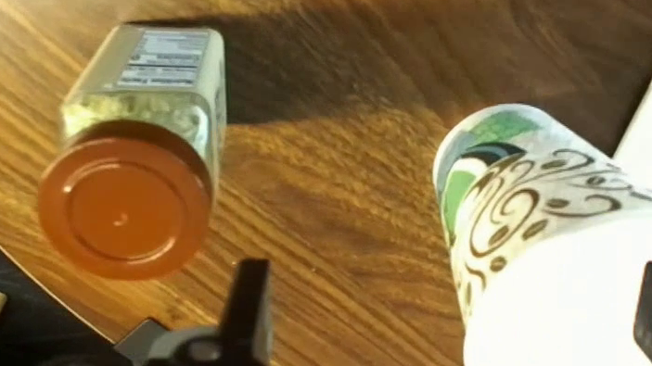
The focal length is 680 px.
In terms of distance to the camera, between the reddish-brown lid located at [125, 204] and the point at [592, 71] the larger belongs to the point at [592, 71].
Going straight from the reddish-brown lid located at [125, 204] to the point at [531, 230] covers 0.114m.
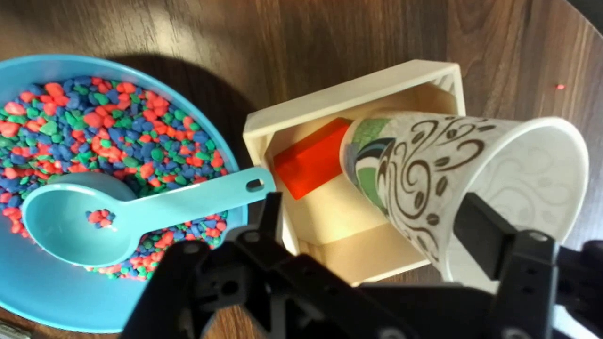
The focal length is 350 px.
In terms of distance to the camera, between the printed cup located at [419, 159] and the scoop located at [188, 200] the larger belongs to the scoop.
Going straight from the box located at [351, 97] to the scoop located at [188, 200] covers 0.114m.
